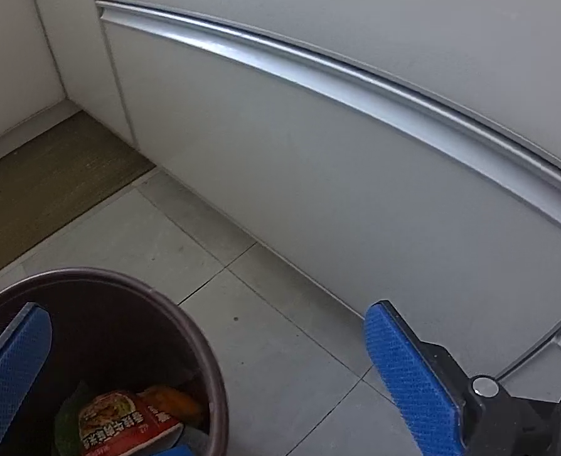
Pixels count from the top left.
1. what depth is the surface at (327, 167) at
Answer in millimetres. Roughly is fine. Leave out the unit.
382
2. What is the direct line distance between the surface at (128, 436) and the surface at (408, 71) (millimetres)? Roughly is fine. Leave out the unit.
457
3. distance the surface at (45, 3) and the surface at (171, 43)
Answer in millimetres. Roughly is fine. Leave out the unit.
515
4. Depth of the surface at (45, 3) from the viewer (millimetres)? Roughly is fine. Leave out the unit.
645
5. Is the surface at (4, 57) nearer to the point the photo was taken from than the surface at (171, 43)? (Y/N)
N
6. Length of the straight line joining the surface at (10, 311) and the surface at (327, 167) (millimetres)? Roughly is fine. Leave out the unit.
339
